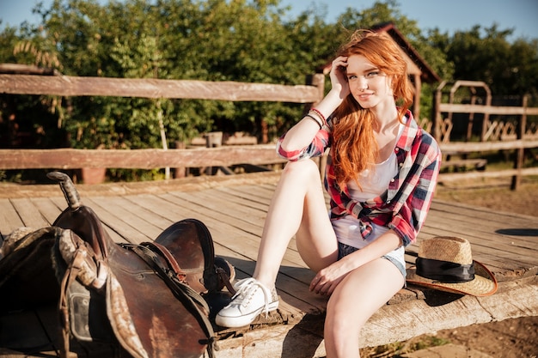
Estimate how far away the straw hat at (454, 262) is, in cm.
218.4
